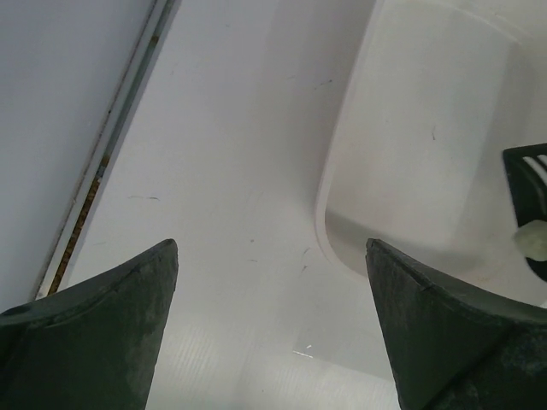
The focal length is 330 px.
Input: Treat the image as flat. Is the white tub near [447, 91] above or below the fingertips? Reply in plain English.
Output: In the image, the white tub near [447, 91] is above the fingertips.
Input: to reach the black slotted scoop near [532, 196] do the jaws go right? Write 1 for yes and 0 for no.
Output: 1
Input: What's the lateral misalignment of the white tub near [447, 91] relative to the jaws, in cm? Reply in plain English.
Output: The side offset from the fingertips to the white tub near [447, 91] works out to 20.8 centimeters right.
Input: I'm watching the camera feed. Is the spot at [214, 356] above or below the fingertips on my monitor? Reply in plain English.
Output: The spot at [214, 356] appears below the fingertips in the picture.
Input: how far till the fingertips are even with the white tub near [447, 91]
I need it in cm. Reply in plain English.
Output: The approach-axis offset between the TCP and the white tub near [447, 91] is 27.3 centimeters.
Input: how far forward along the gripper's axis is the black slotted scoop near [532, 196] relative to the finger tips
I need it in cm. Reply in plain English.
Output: The forward distance from the fingertips along the approach axis to the black slotted scoop near [532, 196] is 8.9 centimeters.
